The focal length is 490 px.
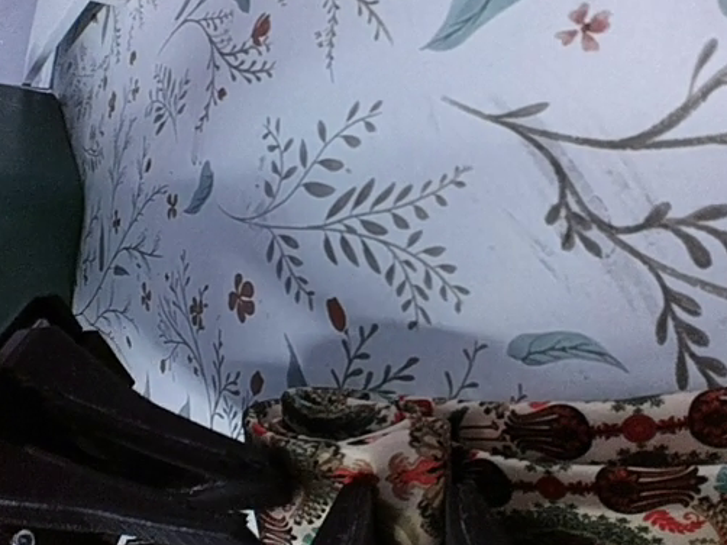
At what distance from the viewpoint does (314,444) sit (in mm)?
97

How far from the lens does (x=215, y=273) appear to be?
0.586ft

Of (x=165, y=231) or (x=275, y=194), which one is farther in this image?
(x=165, y=231)

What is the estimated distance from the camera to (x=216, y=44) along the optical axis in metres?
0.178

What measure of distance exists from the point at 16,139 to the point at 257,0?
273 mm

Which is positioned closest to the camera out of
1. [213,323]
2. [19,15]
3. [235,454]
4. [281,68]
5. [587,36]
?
[587,36]

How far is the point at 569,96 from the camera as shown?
85mm

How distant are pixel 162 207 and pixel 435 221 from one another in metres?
0.150

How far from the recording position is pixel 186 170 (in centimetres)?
19.4

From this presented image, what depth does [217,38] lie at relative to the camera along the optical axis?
0.178 meters

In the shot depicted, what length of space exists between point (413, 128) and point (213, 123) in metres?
0.099

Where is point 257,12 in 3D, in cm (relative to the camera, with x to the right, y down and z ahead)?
(-4.0, -9.3, 15.8)

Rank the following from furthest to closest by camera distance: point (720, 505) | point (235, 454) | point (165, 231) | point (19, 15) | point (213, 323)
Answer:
1. point (19, 15)
2. point (165, 231)
3. point (213, 323)
4. point (235, 454)
5. point (720, 505)

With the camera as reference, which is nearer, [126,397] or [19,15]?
[126,397]

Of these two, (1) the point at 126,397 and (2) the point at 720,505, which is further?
(1) the point at 126,397

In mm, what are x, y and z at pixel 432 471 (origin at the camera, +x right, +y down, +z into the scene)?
(13, 38, 89)

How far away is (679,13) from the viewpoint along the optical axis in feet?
0.222

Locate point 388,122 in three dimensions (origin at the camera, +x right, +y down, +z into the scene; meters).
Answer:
(0.006, -0.037, 0.117)

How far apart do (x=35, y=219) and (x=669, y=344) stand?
35.7 cm

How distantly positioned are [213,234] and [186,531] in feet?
0.375

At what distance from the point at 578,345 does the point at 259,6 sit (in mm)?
151

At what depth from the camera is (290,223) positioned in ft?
0.478

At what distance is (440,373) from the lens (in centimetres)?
11.0
